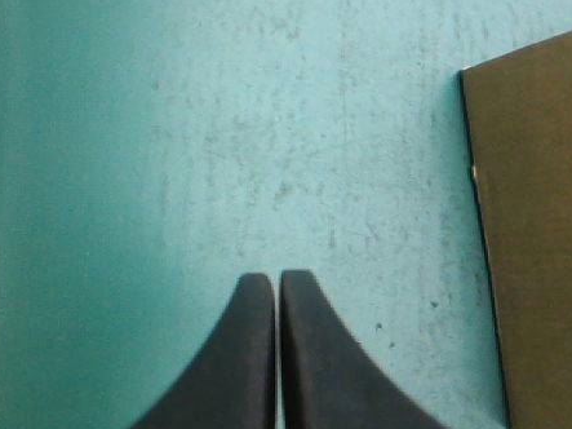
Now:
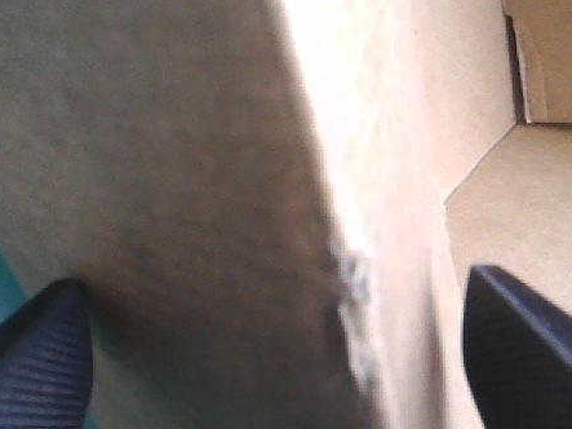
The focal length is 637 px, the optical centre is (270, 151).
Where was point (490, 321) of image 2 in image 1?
on the gripper
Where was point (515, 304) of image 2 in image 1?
on the gripper
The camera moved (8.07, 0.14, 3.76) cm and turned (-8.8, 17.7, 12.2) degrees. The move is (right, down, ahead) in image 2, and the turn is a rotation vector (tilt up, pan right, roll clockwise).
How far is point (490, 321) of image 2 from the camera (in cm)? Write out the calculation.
Same point in image 1: it moves with the camera, so can't triangulate
Depth by eye ~ 10.6 cm
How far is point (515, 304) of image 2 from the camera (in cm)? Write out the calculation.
Same point in image 1: it moves with the camera, so can't triangulate
Depth by eye ~ 9.9 cm
